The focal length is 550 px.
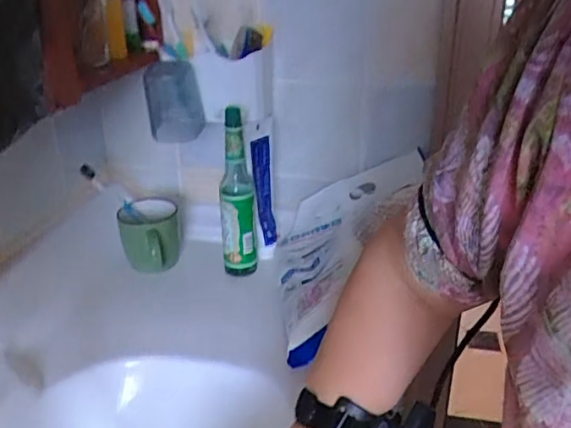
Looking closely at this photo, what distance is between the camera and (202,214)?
2.873 feet

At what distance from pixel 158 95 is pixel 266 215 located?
0.773ft

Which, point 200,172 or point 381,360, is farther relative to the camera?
point 200,172

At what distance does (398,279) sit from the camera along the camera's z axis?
1.308 feet

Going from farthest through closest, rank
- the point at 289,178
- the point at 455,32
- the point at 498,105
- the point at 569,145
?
the point at 289,178
the point at 455,32
the point at 498,105
the point at 569,145

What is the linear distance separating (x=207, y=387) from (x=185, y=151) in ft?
1.199

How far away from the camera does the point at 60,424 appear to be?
0.567 metres

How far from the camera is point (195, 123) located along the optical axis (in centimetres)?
75.3

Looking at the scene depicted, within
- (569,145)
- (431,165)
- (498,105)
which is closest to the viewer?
(569,145)

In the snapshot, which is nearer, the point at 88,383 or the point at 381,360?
the point at 381,360

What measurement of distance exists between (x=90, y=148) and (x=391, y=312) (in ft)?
1.911

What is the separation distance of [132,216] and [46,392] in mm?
263

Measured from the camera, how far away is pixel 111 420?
0.586m

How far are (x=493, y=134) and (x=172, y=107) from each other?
1.784ft

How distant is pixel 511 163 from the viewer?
24.1 centimetres

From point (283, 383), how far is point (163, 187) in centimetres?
44.2

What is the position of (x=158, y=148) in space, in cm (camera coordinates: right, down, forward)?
(-19.1, -9.9, 82.4)

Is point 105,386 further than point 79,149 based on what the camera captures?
No

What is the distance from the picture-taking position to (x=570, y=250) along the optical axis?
8.57 inches

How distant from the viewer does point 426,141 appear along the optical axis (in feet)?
2.687

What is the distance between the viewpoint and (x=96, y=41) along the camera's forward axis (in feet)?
1.903

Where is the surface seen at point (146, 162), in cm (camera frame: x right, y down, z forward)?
(-21.9, -8.1, 86.2)

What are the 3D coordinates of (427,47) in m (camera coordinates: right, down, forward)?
(0.216, -0.253, 0.842)
